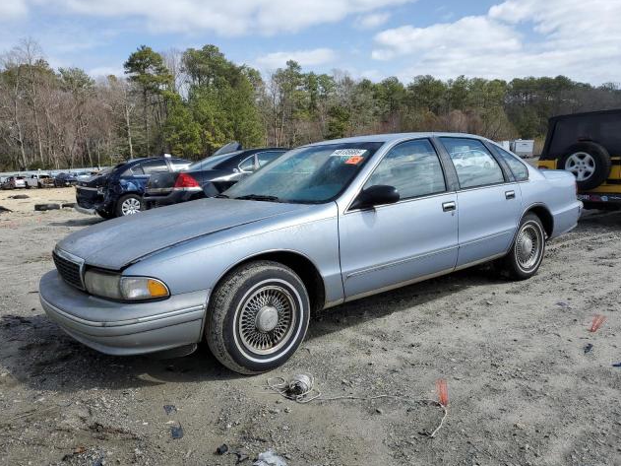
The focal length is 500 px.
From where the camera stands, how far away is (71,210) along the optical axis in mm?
14977

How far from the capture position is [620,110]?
26.0 feet

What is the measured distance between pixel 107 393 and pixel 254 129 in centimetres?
6824

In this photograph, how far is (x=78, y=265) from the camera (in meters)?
3.15

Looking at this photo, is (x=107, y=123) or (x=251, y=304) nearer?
(x=251, y=304)

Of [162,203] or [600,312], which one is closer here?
[600,312]

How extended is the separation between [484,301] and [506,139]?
74295 mm

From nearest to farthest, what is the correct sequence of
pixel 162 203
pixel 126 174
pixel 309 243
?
pixel 309 243
pixel 162 203
pixel 126 174

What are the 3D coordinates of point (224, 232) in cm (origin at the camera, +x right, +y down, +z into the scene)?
(-54, -1, 312)

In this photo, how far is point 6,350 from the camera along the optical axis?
3.68 meters

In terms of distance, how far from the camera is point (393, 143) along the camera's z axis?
4.08 m

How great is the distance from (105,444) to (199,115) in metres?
66.8

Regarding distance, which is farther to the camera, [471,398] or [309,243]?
[309,243]

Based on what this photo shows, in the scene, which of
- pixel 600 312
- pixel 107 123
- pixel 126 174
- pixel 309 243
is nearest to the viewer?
pixel 309 243

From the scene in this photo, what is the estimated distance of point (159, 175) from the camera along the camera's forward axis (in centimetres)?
876

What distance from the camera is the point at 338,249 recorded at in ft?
11.4

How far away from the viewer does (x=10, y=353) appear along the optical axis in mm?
3619

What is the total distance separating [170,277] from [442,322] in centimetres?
229

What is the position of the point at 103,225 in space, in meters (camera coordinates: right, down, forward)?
(-1.60, -0.06, 3.83)

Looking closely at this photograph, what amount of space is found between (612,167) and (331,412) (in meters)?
7.20

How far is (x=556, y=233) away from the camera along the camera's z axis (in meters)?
5.49

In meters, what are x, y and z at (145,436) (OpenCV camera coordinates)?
(-0.85, 1.05, 2.55)

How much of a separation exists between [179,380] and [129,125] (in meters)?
73.3
